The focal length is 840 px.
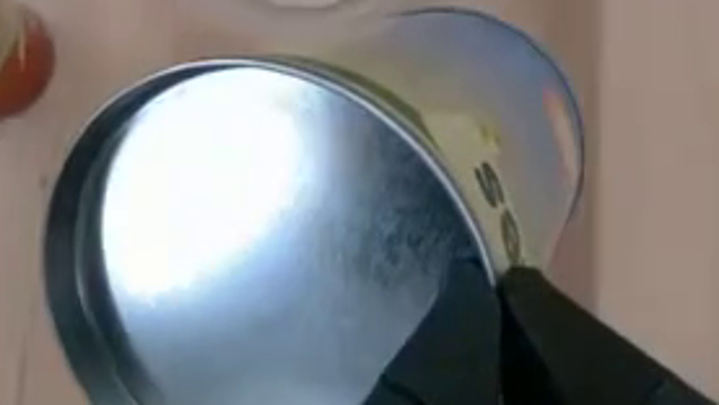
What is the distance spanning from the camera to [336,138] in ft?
0.341

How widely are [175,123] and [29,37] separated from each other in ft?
1.204

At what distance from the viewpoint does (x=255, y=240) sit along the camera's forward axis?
0.110m

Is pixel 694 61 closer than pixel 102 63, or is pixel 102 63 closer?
pixel 694 61

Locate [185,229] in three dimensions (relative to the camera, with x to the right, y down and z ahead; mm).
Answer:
(-23, 3, 111)

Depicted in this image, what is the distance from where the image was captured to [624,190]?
0.287 metres

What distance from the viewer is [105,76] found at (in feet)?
1.507

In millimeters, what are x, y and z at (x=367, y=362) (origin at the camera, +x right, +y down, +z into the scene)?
(1, 21, 111)

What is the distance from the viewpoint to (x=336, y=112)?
10.3cm

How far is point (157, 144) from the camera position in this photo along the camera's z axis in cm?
10.9

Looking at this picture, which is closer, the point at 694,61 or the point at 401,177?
the point at 401,177

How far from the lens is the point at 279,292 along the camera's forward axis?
112 mm

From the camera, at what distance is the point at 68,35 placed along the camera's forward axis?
463 mm

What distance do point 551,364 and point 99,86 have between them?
1.384ft

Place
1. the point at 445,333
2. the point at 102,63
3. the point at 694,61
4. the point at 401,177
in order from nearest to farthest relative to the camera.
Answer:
the point at 445,333
the point at 401,177
the point at 694,61
the point at 102,63

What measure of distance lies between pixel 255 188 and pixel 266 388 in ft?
0.093

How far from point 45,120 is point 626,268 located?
32.3 centimetres

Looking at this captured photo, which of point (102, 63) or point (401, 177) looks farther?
point (102, 63)

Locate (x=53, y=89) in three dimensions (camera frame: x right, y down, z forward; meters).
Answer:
(-0.166, -0.062, 0.462)

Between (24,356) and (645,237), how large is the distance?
32.9cm

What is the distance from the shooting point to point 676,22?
29.1cm

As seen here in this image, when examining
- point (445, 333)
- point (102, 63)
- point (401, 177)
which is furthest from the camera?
point (102, 63)

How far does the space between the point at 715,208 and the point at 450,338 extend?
0.767 feet
